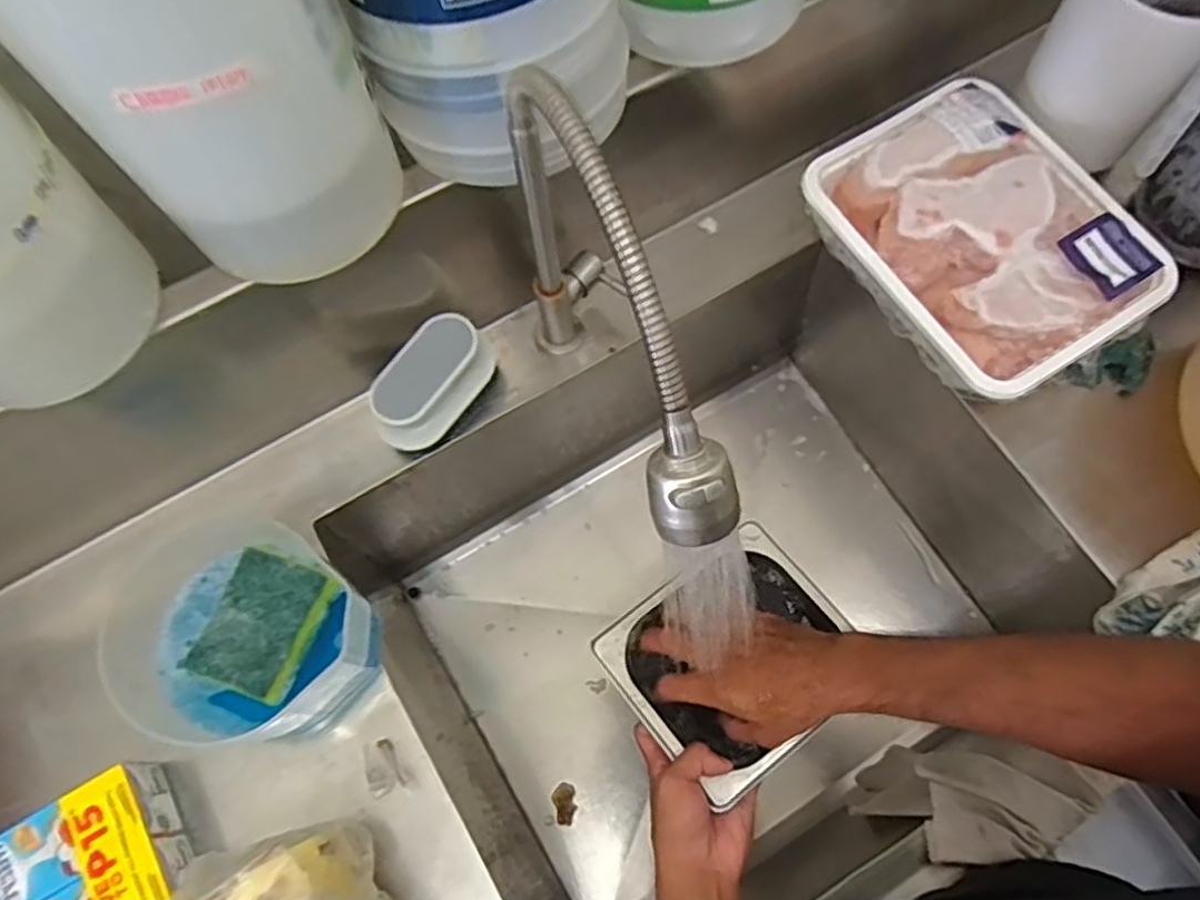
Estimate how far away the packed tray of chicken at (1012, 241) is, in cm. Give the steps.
Opposite edges: (883, 121), (1089, 355)
Actual size: about 25.5 cm
Size in the image = sqrt((1089 - 883)^2 + (355 - 121)^2) = 312 px
Focal length: about 720 px
Depth = focal length * actual size / size in the image = 720 * 25.5 / 312 = 58.8 cm
